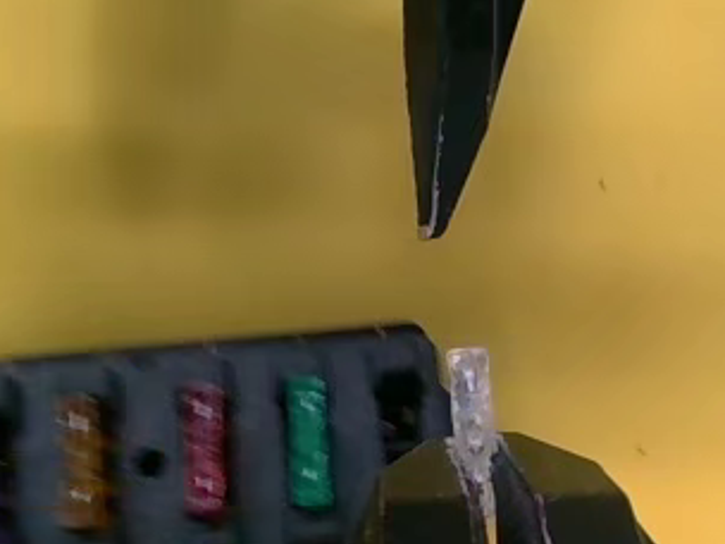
How much more distant than the spot at pixel (618,523) is the spot at pixel (253,330)? Round it.
Answer: about 0.10 m
Which is farther away in this picture, the spot at pixel (611,213) or the spot at pixel (466,483)?
Answer: the spot at pixel (611,213)
How far does the spot at pixel (382,349) lie from the point of view of this shot? Round it.
Answer: about 0.15 m
